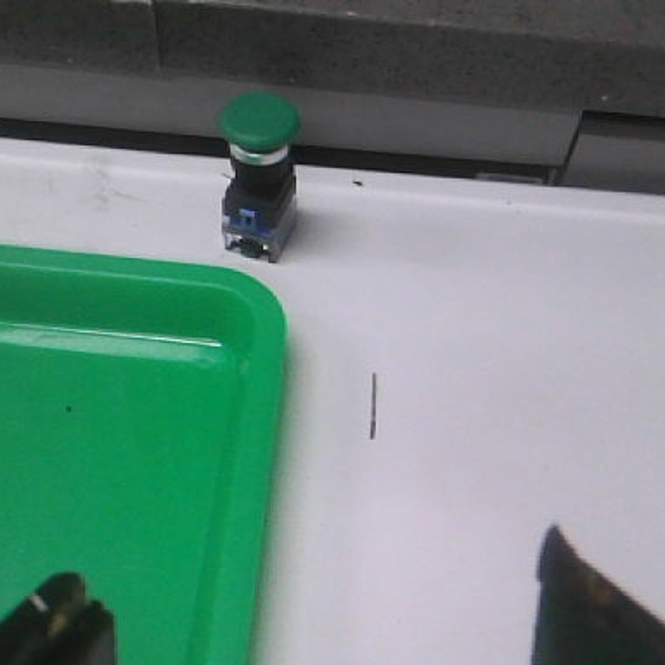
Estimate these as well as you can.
[request] If the gripper were to line up with the green button located at (258, 122), would it shift left or right? Answer in a sentence.
[reply] To reach the green button located at (258, 122), the hand has to go left.
[request] Robot, how far forward along the gripper's axis is the green button located at (258, 122) from your fingertips, in cm? Answer in a sentence.
[reply] The green button located at (258, 122) lies ahead of the gripper tips, along the gripper axis, by 31.8 cm.
